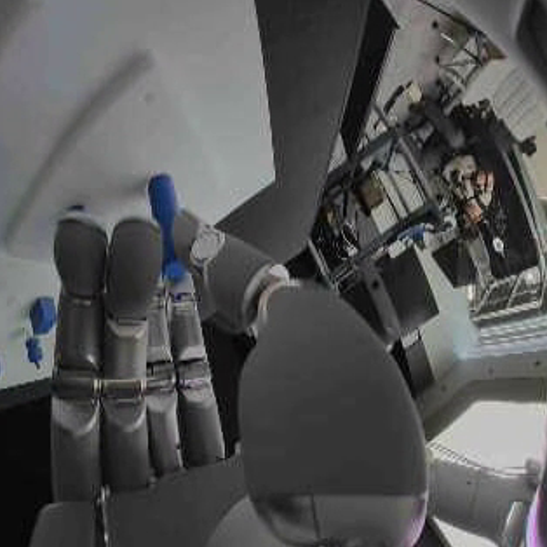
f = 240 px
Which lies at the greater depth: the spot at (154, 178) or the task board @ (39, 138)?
spot at (154, 178)
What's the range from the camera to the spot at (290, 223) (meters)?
0.396
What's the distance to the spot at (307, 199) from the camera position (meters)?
0.348
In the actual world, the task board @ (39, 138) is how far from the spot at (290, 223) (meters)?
0.357
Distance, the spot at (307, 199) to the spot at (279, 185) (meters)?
0.098
